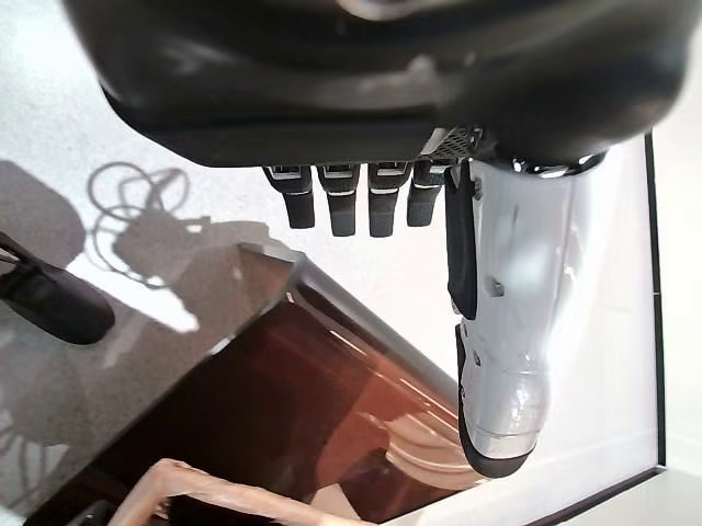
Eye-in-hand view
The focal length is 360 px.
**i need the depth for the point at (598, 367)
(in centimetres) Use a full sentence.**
The z-distance from the camera to the point at (598, 367) is 105.9cm.

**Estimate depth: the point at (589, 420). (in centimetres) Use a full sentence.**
In this image, the depth of the point at (589, 420) is roughly 102.5cm.

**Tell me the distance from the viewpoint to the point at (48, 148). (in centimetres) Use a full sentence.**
In this image, the depth of the point at (48, 148) is roughly 45.3cm.

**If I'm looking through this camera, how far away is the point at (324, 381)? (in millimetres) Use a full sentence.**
From the viewpoint of this photo, the point at (324, 381) is 274mm away.

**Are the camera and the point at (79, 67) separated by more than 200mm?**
Yep

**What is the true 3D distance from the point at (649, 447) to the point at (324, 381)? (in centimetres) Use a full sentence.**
As the crow flies, the point at (649, 447) to the point at (324, 381) is 152.0cm.

